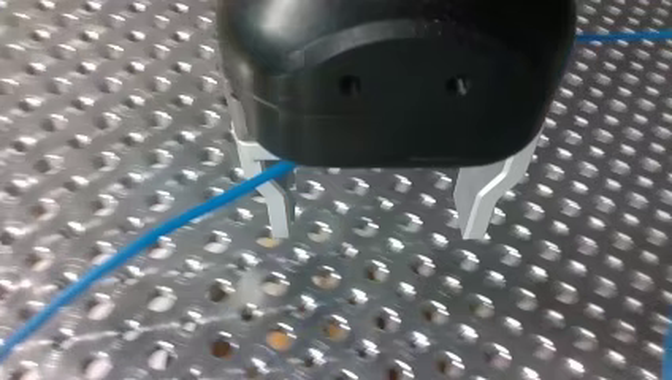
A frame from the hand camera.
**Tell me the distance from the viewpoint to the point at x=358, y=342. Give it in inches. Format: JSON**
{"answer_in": 7.0}

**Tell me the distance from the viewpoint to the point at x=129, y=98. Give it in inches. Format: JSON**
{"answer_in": 8.2}

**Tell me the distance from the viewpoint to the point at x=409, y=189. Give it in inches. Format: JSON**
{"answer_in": 8.5}

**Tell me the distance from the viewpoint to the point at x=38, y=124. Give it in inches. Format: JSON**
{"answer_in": 7.7}

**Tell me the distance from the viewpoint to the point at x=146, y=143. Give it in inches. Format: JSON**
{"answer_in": 7.9}

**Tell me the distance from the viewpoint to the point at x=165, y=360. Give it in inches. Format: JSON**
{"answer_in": 6.4}

